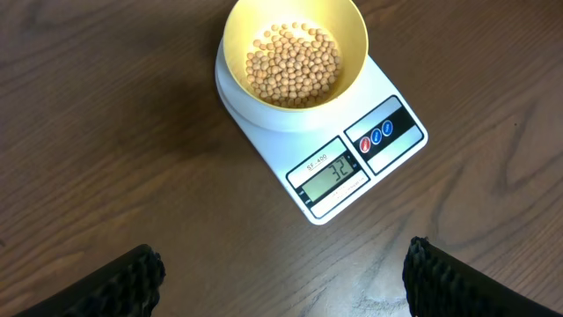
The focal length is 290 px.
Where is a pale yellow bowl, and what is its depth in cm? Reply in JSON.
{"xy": [332, 16], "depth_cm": 25.8}
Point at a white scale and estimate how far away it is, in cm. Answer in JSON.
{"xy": [329, 161], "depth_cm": 28.3}
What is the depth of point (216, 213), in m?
0.29
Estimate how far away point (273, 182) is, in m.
0.30
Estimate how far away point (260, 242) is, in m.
0.29
